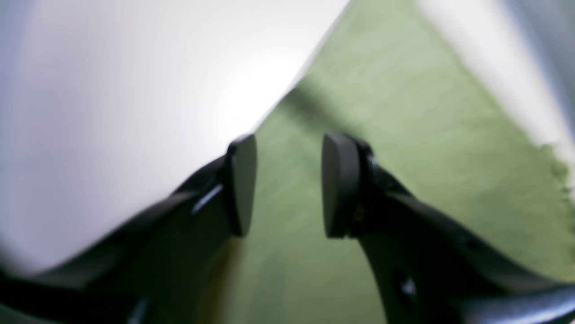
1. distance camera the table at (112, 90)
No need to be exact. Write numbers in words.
Fourteen centimetres
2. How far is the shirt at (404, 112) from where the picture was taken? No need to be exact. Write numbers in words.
Twenty-five centimetres
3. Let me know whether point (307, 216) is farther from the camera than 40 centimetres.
No
